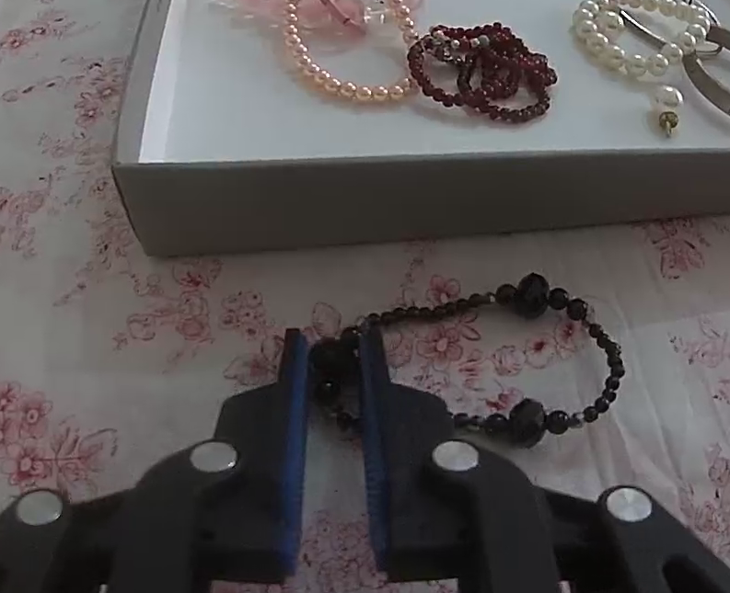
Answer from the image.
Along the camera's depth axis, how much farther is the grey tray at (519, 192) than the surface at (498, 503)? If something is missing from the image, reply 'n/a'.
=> Roughly 62 millimeters
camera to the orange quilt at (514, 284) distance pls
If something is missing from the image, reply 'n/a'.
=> n/a
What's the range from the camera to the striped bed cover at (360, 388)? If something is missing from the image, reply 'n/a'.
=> n/a
